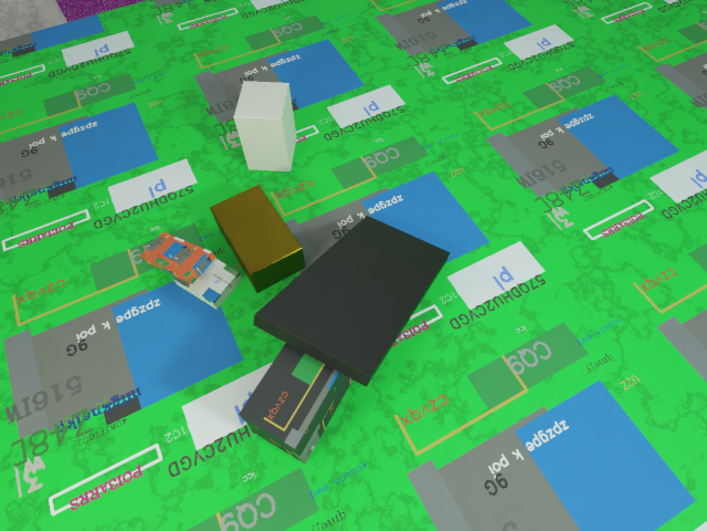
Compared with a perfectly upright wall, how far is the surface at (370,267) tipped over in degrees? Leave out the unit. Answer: 63
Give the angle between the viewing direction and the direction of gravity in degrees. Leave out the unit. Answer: 30
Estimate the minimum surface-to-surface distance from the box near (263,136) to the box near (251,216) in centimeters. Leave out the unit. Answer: 6.0
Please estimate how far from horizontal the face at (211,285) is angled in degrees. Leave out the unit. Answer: 0
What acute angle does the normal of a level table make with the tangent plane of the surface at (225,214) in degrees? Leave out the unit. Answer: 90
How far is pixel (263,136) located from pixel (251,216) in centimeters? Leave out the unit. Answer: 11.1
